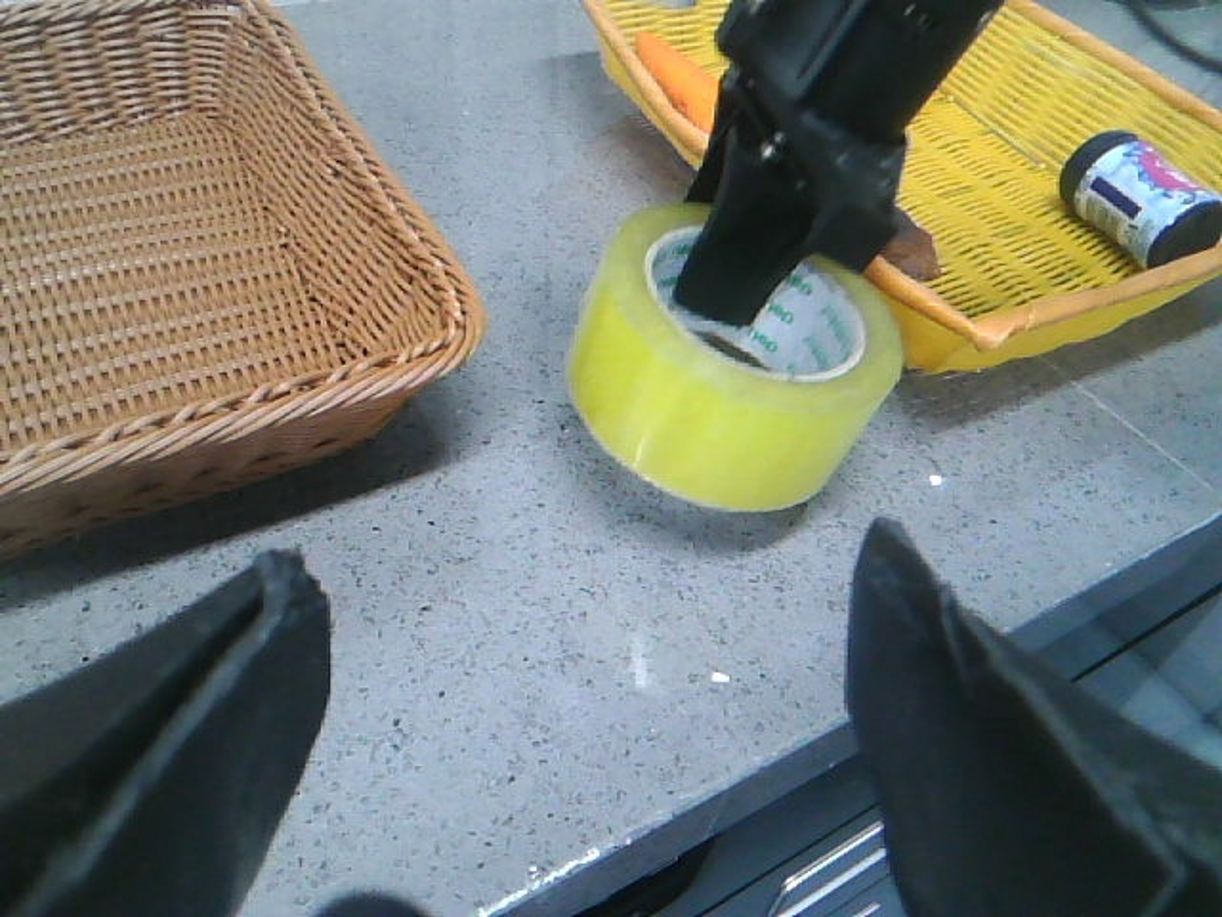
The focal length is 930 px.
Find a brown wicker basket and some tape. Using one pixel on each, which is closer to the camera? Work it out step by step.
Brown wicker basket: at (231, 295), depth ≈ 40.9 cm
Tape: at (732, 434), depth ≈ 29.9 cm
Depths: 29.9 < 40.9
Closer to the camera: tape
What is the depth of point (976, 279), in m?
0.482
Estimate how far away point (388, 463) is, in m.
0.364
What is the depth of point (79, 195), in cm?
45.4
